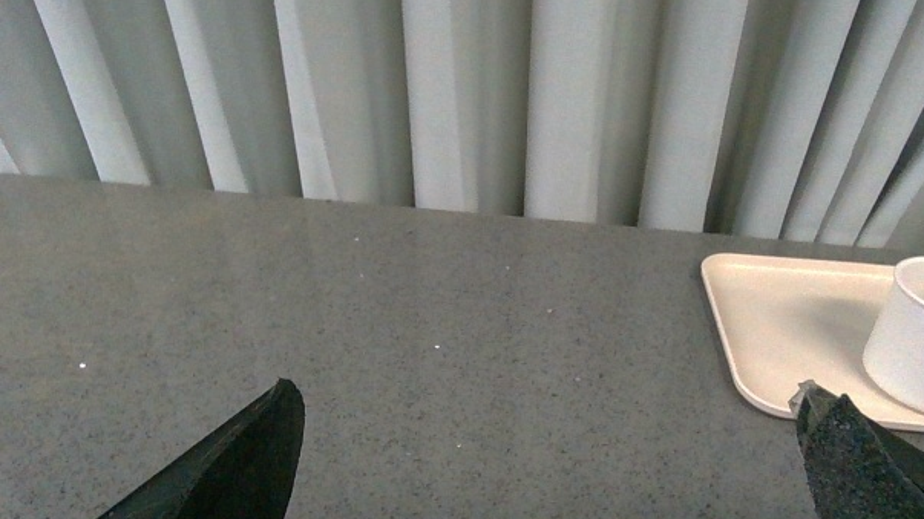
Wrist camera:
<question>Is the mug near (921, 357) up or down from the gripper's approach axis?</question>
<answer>Down.</answer>
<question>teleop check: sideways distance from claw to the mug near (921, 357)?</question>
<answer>28.8 centimetres right.</answer>
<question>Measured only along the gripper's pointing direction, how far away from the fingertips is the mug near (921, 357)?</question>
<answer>Roughly 25.3 centimetres.</answer>
